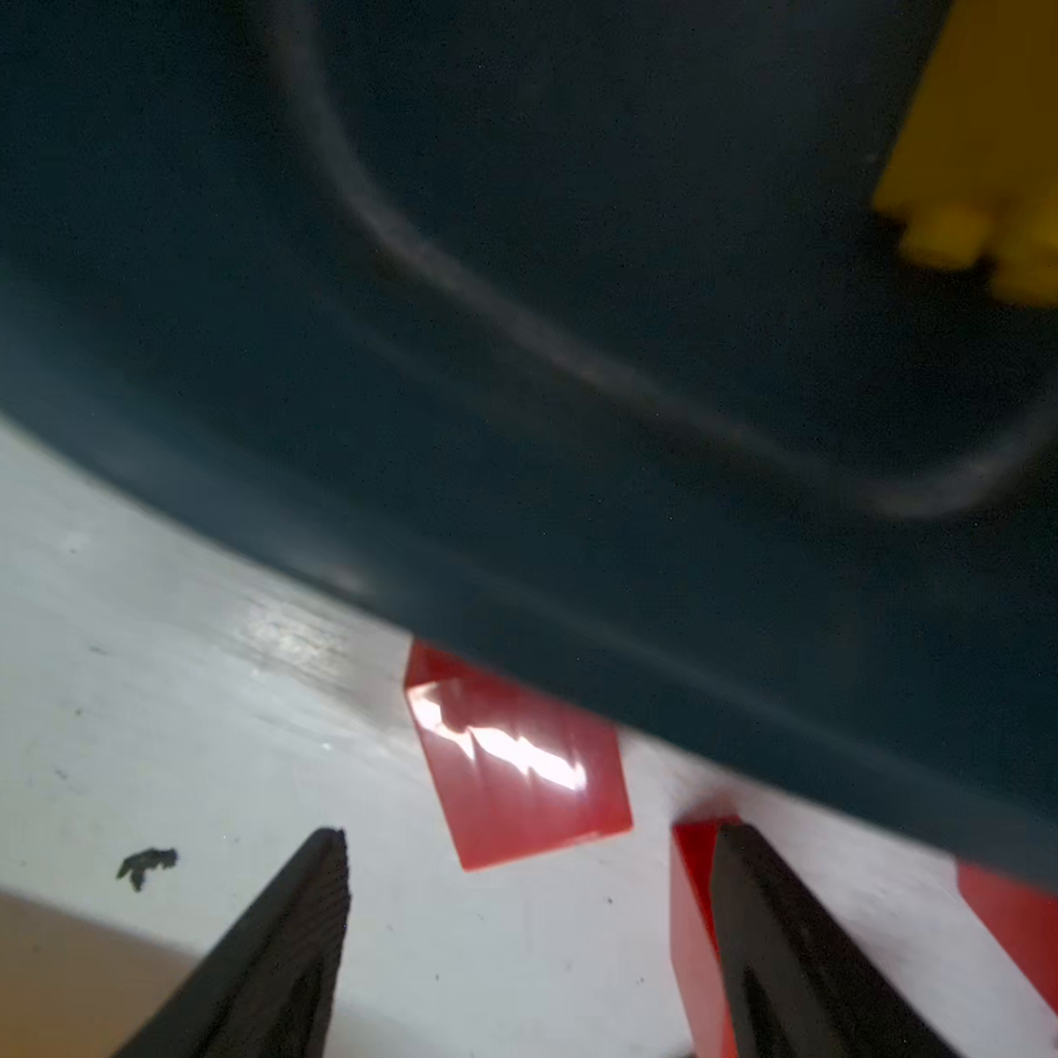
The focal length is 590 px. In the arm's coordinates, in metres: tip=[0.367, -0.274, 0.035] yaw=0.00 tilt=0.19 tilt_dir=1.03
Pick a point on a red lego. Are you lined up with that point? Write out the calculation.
Red lego: pixel (525, 765)
Where the gripper would land: (534, 828)
Error right in the image ≈ -0.001 m
Error up in the image ≈ 0.012 m
Image right, in the arm's axes = (cos(yaw), sin(yaw)) = (cos(0.00), sin(0.00)) = (1.000, 0.000)
Image up, in the arm's axes = (-sin(yaw), cos(yaw)) = (0.000, 1.000)
Move = error right × image right + error up × image up = -0.001 × (1.000, 0.000) + 0.012 × (0.000, 1.000) = (-0.001, 0.012) m
Target = tip + move = (0.367, -0.274) + (-0.001, 0.012) = (0.366, -0.262) m
Distance to move = √((-0.001)² + 0.012²) = 0.012 m
Lined up (within 0.02 m)? 0.012 < 0.02, so yes
